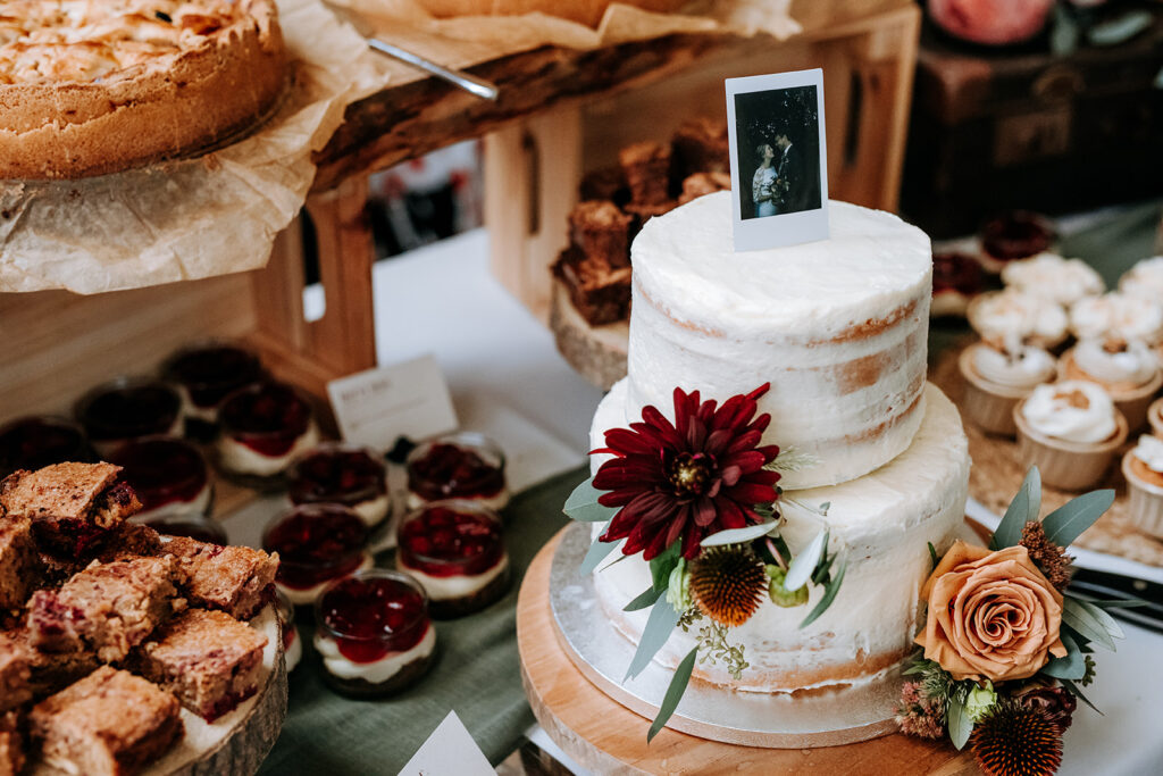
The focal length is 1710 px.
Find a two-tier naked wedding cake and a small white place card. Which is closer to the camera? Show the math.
Two-tier naked wedding cake: at (814, 412), depth ≈ 78.6 cm
Small white place card: at (393, 403), depth ≈ 114.8 cm
Comparison: 78.6 < 114.8
Closer to the camera: two-tier naked wedding cake
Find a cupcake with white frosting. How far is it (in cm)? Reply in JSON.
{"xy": [1069, 433], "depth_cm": 105.0}
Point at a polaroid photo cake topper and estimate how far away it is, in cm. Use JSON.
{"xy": [777, 159], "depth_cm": 80.1}
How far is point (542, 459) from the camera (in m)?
1.159
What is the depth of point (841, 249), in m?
0.809
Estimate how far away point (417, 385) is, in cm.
116.0
